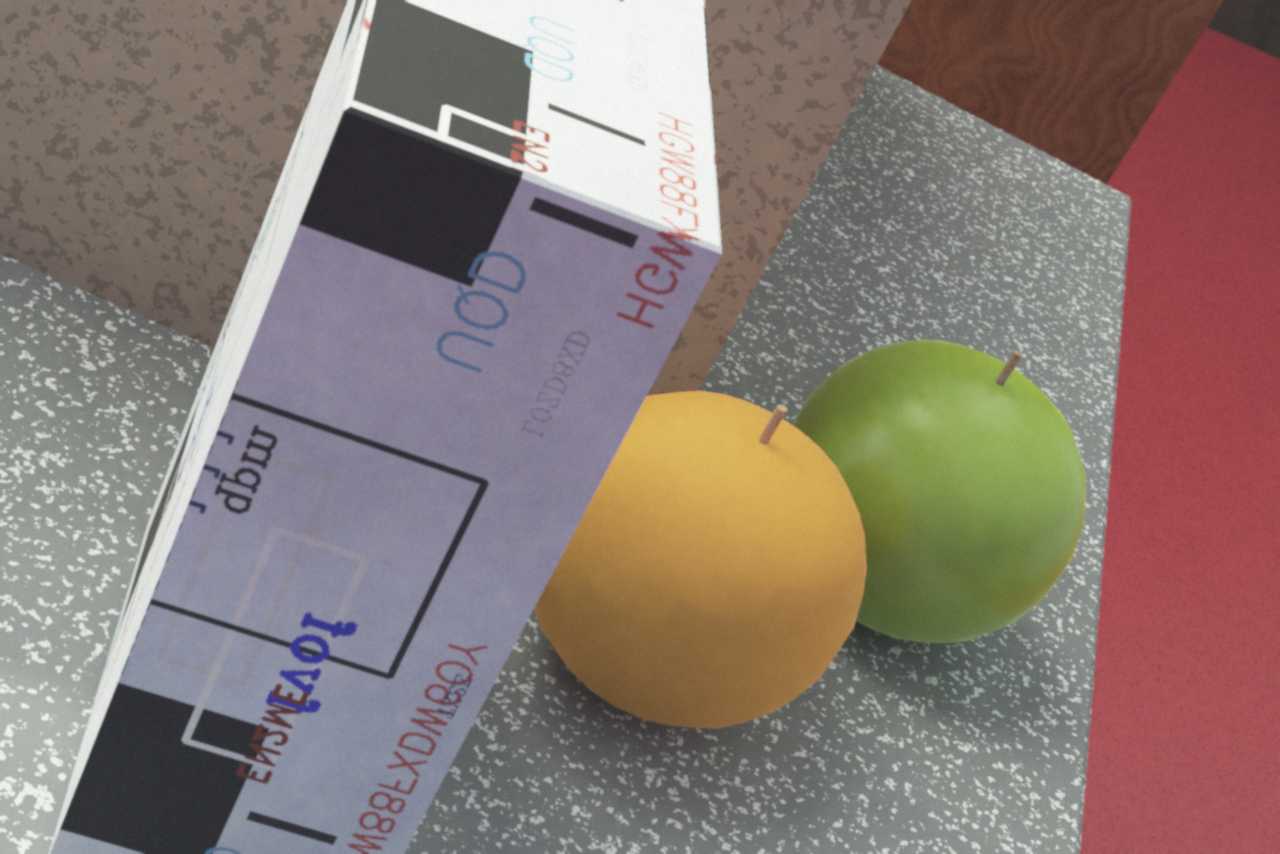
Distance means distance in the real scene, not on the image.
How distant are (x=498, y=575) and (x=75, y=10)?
22.4 centimetres

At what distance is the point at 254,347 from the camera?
34.2 centimetres

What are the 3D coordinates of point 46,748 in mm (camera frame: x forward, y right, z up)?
(433, -120, -65)

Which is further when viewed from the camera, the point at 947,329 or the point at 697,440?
the point at 947,329

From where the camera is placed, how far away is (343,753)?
393 mm

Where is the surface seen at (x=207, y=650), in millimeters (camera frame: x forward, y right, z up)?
(379, -77, -40)

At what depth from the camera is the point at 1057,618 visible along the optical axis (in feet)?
2.07

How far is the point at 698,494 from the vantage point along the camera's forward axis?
0.48 meters

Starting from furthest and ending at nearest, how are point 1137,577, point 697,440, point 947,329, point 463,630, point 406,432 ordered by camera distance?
point 1137,577
point 947,329
point 697,440
point 463,630
point 406,432

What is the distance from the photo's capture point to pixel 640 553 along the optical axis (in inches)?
18.65

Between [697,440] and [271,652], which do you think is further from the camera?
[697,440]

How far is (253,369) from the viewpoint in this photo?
1.130ft

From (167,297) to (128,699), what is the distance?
0.19 meters

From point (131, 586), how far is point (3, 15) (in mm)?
152

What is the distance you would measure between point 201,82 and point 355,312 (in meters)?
0.20

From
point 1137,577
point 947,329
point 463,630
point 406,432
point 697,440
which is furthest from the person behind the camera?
point 1137,577

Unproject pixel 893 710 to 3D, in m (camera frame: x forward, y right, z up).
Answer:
(0.562, 0.067, -0.075)

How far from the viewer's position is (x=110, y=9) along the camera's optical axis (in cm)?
51.5

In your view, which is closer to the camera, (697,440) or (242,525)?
(242,525)

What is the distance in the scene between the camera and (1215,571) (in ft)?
7.83

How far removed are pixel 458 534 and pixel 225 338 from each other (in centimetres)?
9.8

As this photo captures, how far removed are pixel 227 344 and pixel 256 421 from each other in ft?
0.24

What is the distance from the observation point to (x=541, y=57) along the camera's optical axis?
14.12 inches
